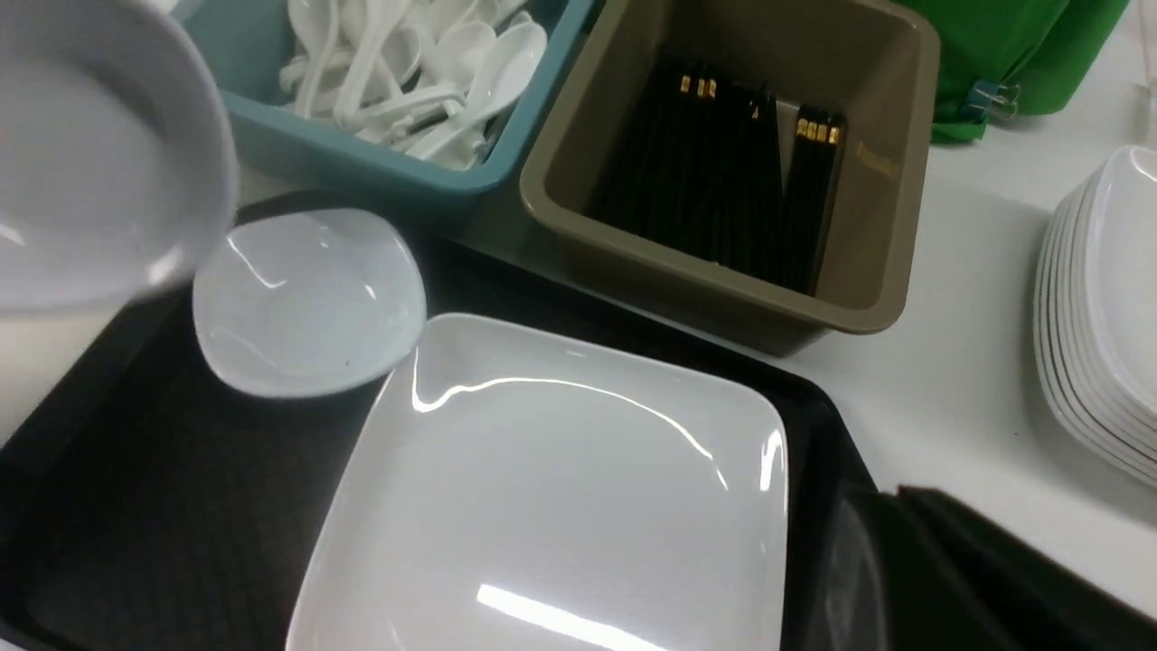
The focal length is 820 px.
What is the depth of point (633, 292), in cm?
52.1
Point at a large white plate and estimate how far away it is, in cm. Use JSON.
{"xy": [556, 518], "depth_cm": 45.3}
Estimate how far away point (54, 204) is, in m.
0.30
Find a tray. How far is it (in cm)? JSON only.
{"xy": [170, 476], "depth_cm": 43.6}
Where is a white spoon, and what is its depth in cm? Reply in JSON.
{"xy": [508, 66], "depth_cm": 57.0}
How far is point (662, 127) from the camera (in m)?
0.63
